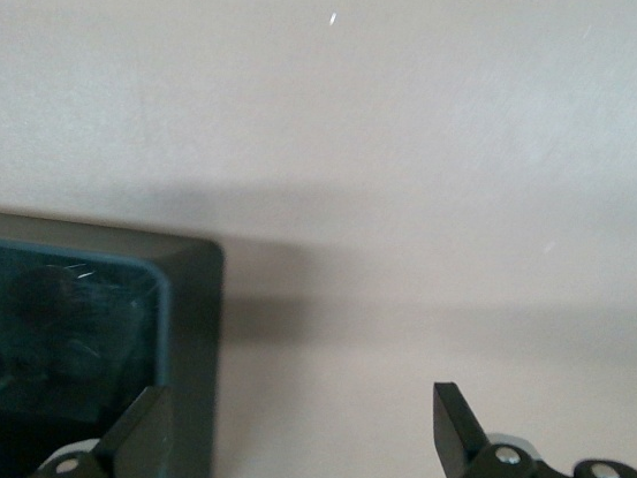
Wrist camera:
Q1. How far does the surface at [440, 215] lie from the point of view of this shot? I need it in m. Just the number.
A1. 0.283

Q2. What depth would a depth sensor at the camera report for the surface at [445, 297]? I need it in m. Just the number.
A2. 0.291

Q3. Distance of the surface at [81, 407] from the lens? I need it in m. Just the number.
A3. 0.332

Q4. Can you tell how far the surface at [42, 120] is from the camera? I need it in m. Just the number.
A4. 0.311

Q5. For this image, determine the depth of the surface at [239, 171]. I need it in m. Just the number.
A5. 0.299

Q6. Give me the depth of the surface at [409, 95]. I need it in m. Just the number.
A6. 0.273

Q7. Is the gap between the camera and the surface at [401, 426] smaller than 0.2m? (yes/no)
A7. no

